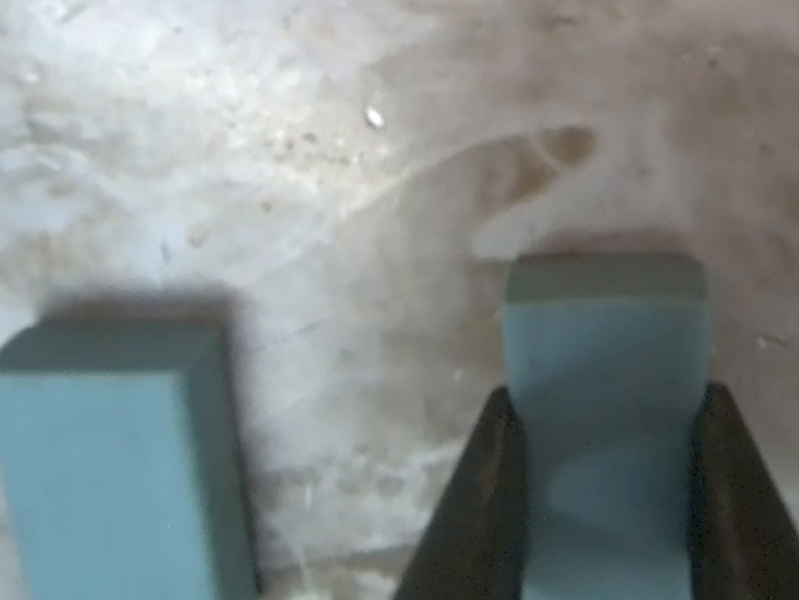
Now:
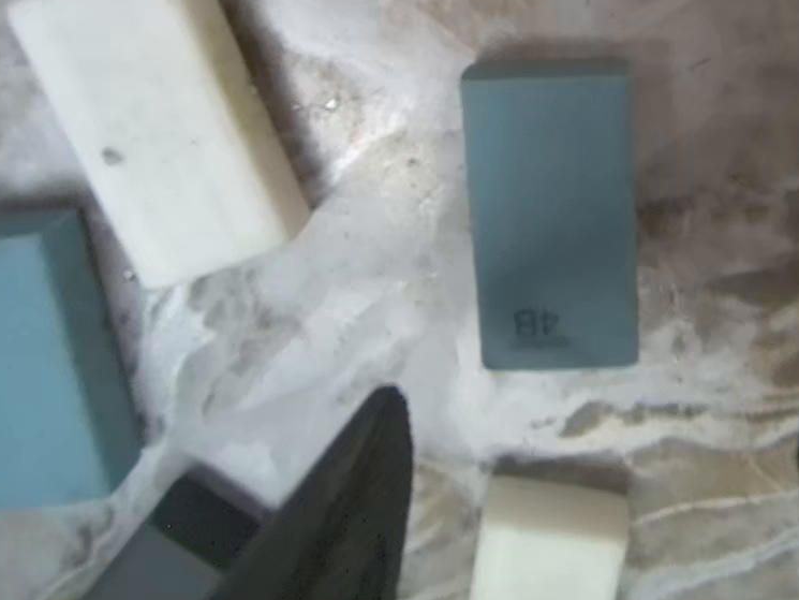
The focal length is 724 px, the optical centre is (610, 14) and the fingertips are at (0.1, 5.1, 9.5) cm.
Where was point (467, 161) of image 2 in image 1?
out of view
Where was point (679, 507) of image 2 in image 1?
out of view
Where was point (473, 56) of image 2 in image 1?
[32, 314]
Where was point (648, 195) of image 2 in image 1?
[262, 467]
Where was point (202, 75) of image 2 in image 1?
out of view
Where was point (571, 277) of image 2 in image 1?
[135, 583]
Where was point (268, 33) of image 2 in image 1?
out of view
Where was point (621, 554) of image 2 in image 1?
out of view
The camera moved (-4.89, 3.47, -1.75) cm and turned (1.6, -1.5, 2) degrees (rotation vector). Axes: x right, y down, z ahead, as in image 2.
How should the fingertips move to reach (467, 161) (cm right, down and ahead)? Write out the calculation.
In image 1: out of view, so can't triangulate
Depth ≈ 10.4 cm
Right of the camera = (x - centre x) * depth / focal length = (467 - 610) * 10.4 / 724 = -2.1 cm
Down from the camera = (y - centre y) * depth / focal length = (161 - 14) * 10.4 / 724 = 2.1 cm
Offset = (right, down, depth) - fingertips = (-2.1, 2.1, 10.4) - (0.1, 5.1, 9.5) = (-2.2, -3.0, 0.9) cm
If I closed now, would that point be between the fingertips? no
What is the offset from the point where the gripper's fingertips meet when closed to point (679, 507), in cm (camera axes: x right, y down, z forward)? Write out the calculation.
In image 1: out of view, so can't triangulate
Depth ≈ 12.8 cm
Right of the camera ≈ 1.2 cm
Down from the camera ≈ 8.1 cm
Offset = (right, down, depth) - fingertips = (1.2, 8.1, 12.8) - (0.1, 5.1, 9.5) = (1.1, 3.0, 3.3) cm
If I closed now, would that point be between the fingertips? no
